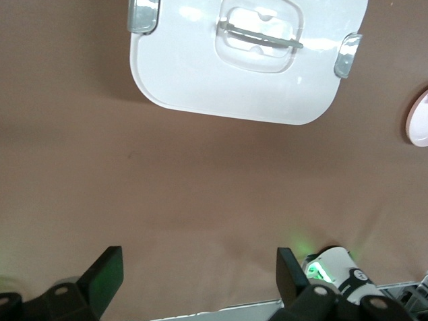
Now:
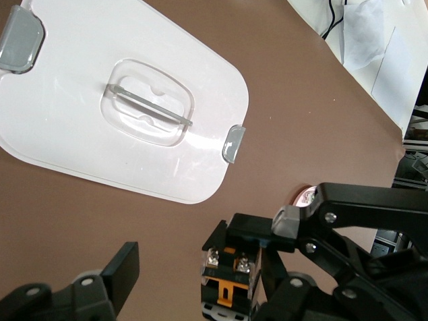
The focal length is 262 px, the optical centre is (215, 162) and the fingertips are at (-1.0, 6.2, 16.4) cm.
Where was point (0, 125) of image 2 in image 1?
[145, 82]
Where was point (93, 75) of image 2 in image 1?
[205, 17]
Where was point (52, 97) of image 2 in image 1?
[176, 48]
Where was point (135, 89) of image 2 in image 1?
[244, 20]
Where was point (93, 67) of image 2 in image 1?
[204, 8]
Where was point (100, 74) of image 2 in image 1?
[211, 13]
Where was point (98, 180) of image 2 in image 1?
[221, 114]
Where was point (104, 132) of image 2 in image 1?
[221, 71]
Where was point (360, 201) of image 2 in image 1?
out of view
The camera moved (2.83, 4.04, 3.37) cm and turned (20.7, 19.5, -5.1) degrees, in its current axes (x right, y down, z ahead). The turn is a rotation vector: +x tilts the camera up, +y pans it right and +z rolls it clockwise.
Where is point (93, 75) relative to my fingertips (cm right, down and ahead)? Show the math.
Same point in image 1: (205, 17)
Lens distortion: small
Corrected for the turn = (205, 17) rotated by (-20.7, -19.5, 5.1) degrees = (126, 115)
Parallax in y = 115 - 75 = 40 px
Pixels from centre = 115 - 162 = -47 px
Depth = (focal length * move down - pixels from centre * move ahead) / parallax = (262 * 4.04 - (-47) * 3.37) / 40 = (1058.48 - (-158.39)) / 40 = 1216.87 / 40 = 30.4 cm
Right of the camera: about -14.4 cm
Down from the camera: about -10.2 cm
Offset = (right, down, depth) - fingertips = (-14.4, -10.2, 30.4) - (-1.0, 6.2, 16.4) = (-13.4, -16.4, 14.0) cm
Between the fingers? no
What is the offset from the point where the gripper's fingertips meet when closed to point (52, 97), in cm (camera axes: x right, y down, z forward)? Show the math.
Same point in image 1: (176, 48)
Lens distortion: small
Corrected for the turn = (176, 48) rotated by (-20.7, -19.5, 5.1) degrees = (90, 137)
Parallax in y = 137 - 97 = 40 px
Pixels from centre = 137 - 162 = -25 px
Depth = (focal length * move down - pixels from centre * move ahead) / parallax = (262 * 4.04 - (-25) * 3.37) / 40 = (1058.48 - (-84.25)) / 40 = 1142.73 / 40 = 28.6 cm
Right of the camera: about -18.0 cm
Down from the camera: about -7.2 cm
Offset = (right, down, depth) - fingertips = (-18.0, -7.2, 28.6) - (-1.0, 6.2, 16.4) = (-17.0, -13.4, 12.2) cm
Between the fingers? no
